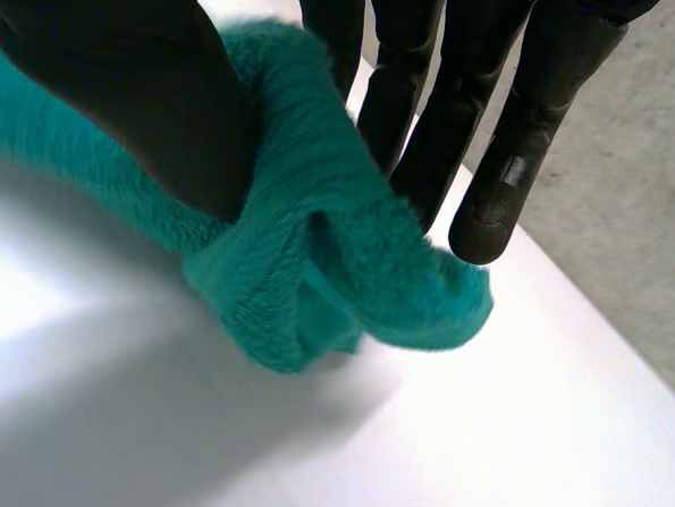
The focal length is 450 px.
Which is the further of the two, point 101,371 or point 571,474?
point 571,474

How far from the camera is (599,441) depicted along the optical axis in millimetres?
352

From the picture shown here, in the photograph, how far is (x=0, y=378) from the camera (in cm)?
15.1

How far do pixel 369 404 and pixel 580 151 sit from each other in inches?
19.28

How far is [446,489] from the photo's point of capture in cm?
22.8

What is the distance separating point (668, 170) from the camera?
0.519 m

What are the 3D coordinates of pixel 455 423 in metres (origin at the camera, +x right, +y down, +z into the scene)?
(0.070, 0.100, 0.263)

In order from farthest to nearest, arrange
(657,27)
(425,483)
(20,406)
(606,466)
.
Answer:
1. (657,27)
2. (606,466)
3. (425,483)
4. (20,406)

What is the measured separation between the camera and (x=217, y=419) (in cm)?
18.3

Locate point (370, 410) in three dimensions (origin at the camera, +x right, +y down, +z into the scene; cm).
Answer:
(1.7, 8.2, 23.3)

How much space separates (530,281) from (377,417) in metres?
0.336

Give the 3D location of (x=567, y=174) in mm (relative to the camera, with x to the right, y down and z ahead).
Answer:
(302, -104, 579)

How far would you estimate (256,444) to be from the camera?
0.607 ft

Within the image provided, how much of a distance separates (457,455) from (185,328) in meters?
0.164

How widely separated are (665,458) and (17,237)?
0.529m

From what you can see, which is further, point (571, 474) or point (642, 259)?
point (642, 259)

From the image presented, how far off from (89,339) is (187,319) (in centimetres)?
4.1

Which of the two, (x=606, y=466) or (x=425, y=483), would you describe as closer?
(x=425, y=483)

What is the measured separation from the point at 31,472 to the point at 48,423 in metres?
0.015

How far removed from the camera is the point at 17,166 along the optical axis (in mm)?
205

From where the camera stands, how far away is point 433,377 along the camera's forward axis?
280 millimetres

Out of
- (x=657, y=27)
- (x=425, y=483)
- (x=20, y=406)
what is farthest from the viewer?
(x=657, y=27)

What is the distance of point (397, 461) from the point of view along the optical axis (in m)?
0.222
